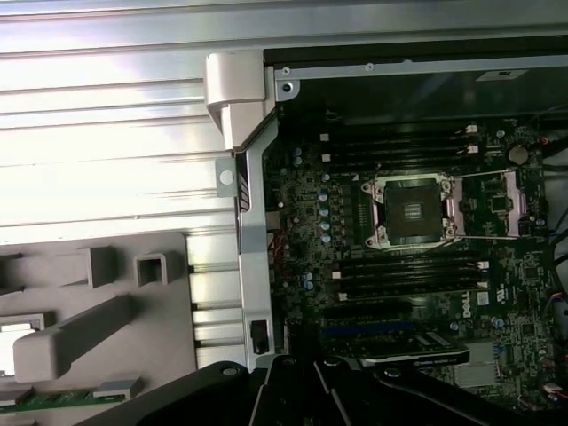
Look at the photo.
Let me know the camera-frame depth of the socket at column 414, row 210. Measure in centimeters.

approximately 35.7 centimeters

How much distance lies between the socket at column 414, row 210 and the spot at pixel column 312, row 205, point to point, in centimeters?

approximately 10.4 centimeters

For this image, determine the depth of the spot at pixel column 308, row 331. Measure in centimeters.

approximately 15.6 centimeters

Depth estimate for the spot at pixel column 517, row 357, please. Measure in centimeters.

approximately 36.1 centimeters

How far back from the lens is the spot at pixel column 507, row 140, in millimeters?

approximately 363 millimeters

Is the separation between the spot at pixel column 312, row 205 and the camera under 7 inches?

no

